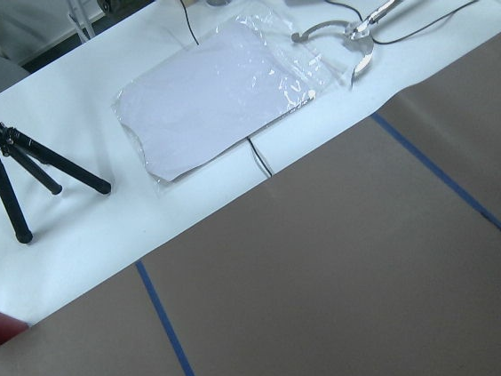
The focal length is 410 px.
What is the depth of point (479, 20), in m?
0.78
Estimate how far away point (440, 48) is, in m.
0.77
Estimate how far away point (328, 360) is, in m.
0.47
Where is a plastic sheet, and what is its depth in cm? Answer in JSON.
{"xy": [221, 89], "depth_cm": 84.2}
